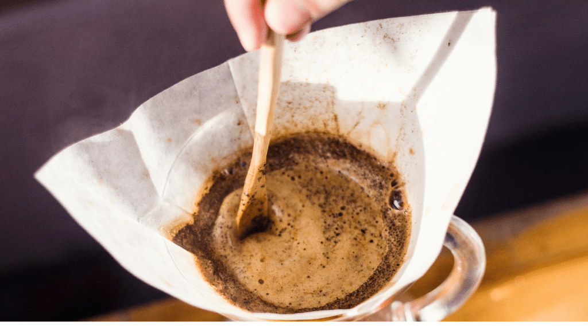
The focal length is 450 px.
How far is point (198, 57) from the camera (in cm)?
25.8
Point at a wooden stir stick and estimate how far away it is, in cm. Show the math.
Position in the image: (262, 139)
Opposite edges: (246, 235), (275, 33)
Apparent span = √((275 - 246)² + (235 - 33)²) = 204 px
Real span ≈ 7.9 cm
Distance from the camera = focal length × real span / apparent span = 450 × 7.9 / 204 = 17.4 cm
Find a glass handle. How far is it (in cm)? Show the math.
Position in the image: (453, 282)
Opposite edges: (419, 321), (479, 236)
Apparent span = √((479 - 419)² + (321 - 236)²) = 104 px
Real span ≈ 3.6 cm
Distance from the camera = focal length × real span / apparent span = 450 × 3.6 / 104 = 15.6 cm
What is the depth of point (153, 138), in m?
0.187
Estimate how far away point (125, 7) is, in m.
0.248
